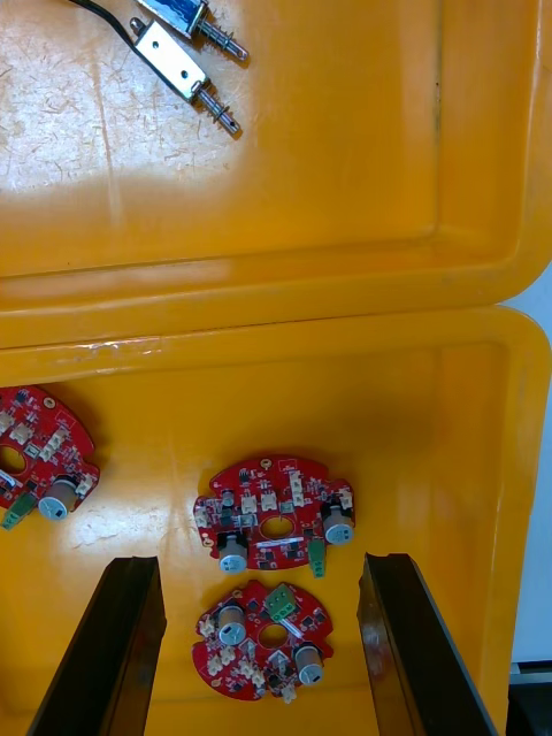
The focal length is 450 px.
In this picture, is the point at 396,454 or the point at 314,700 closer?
the point at 396,454

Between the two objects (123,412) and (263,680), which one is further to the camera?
(263,680)

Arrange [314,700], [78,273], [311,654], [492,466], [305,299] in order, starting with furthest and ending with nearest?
[314,700] > [311,654] > [78,273] > [492,466] > [305,299]

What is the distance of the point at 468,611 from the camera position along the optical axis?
0.234m

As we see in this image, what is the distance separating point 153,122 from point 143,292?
89mm

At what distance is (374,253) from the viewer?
200 mm

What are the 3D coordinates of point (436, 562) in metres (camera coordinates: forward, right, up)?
(0.273, 0.104, -0.125)

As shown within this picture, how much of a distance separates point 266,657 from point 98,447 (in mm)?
182

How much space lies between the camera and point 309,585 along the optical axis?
0.290 metres

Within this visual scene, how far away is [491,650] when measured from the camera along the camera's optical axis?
0.225 m

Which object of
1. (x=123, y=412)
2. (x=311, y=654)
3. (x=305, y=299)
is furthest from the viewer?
(x=311, y=654)

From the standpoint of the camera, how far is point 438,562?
10.60 inches

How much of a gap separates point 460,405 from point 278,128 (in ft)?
0.514

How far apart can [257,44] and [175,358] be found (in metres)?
0.142

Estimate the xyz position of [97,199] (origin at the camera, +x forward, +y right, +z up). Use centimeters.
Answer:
(21.4, -8.0, 7.5)

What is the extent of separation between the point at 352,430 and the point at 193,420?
8.8 centimetres

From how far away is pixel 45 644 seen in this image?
0.303 m

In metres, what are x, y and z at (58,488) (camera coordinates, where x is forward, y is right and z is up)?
(0.242, -0.112, -0.071)

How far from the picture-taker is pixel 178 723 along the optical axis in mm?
316

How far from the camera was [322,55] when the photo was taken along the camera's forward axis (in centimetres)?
19.6

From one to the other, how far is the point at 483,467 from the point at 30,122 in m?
0.258

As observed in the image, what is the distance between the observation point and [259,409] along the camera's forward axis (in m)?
0.248

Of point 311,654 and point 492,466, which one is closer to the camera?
point 492,466
